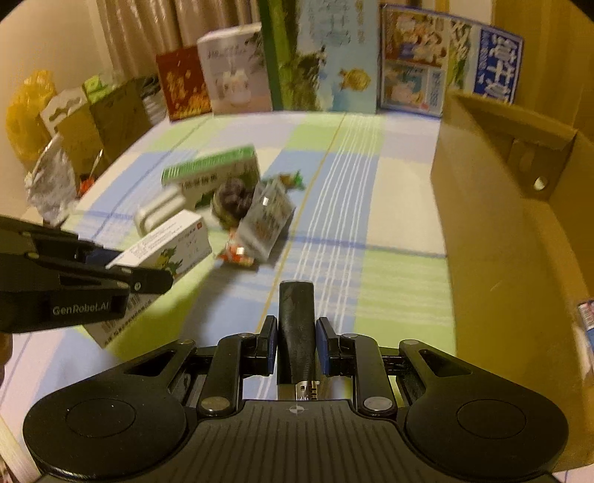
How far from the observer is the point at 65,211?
0.787 metres

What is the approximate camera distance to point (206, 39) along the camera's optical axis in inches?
15.47

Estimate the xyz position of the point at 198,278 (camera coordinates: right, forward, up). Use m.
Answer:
(-0.096, 0.266, -0.022)

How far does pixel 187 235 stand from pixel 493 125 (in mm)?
350

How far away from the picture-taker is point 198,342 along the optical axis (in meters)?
0.221

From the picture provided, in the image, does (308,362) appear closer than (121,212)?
Yes

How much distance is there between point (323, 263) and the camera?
0.264 m

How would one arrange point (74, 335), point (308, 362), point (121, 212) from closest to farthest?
point (308, 362) < point (74, 335) < point (121, 212)

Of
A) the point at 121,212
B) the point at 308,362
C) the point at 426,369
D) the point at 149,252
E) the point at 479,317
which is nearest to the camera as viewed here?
the point at 426,369

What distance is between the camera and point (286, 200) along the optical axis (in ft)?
0.975

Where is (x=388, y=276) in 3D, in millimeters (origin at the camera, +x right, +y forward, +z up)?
(86, 247, -19)

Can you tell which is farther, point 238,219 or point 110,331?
point 238,219

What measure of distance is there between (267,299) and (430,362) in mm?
180

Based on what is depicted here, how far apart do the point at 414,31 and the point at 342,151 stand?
28.9 centimetres

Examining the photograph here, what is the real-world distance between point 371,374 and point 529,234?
0.106m

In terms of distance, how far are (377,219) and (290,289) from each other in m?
0.173

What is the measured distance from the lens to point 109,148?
93.0 centimetres

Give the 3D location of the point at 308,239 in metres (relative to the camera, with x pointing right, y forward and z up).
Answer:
(0.013, 0.285, 0.018)

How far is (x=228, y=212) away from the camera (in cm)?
28.1

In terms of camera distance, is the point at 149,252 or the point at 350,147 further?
the point at 350,147

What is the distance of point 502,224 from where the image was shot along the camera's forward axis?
0.130 m

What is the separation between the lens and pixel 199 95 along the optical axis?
0.510 m

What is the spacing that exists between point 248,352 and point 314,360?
50mm
